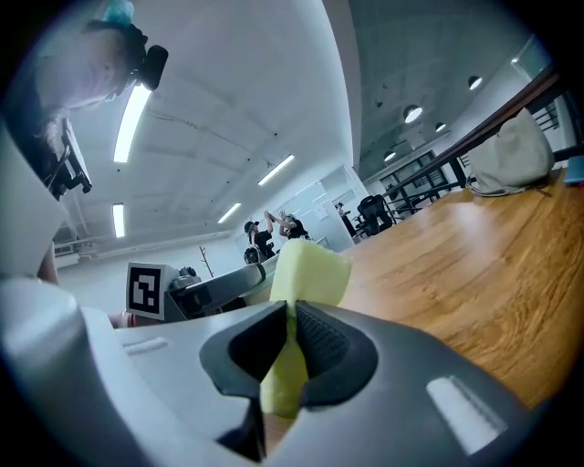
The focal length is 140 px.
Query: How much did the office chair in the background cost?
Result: can't tell from the photo
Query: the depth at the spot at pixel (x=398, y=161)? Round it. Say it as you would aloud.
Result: Four hundred eighty-seven centimetres
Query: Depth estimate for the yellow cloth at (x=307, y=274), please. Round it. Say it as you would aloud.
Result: Eleven centimetres
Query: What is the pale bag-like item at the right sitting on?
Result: the wooden tabletop
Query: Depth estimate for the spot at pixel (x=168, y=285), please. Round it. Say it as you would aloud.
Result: Twelve centimetres
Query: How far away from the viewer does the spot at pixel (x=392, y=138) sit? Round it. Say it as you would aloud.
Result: Four hundred twenty-three centimetres
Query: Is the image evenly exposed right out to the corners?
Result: No, the corners fall off to black around the wide-angle view.
